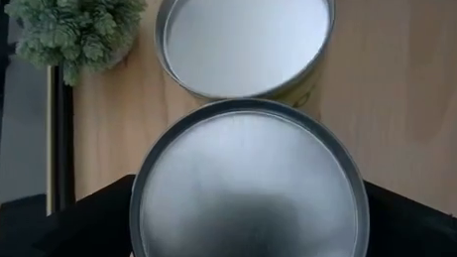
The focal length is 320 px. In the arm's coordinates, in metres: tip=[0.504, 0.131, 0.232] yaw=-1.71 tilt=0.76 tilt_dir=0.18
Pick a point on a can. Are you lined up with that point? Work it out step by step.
Can: pixel (249, 215)
Going straight down, the gripper lands at: (250, 193)
Offset right in the image: about 0.004 m
Offset up in the image: about -0.010 m
Image right, in the arm's axes = (cos(yaw), sin(yaw)) = (cos(-1.71), sin(-1.71)) = (-0.139, -0.990)
Image up, in the arm's axes = (-sin(yaw), cos(yaw)) = (0.990, -0.139)
Move = offset right * image right + offset up * image up = 0.004 * (-0.139, -0.990) + (-0.010) * (0.990, -0.139) = (-0.010, -0.003) m
New position = tip + move = (0.504, 0.131) + (-0.010, -0.003) = (0.494, 0.128) m
Length of the move = sqrt((-0.010)^2 + (-0.003)^2) = 0.010 m
Lined up (within 0.02 m)? 0.010 < 0.02, so yes
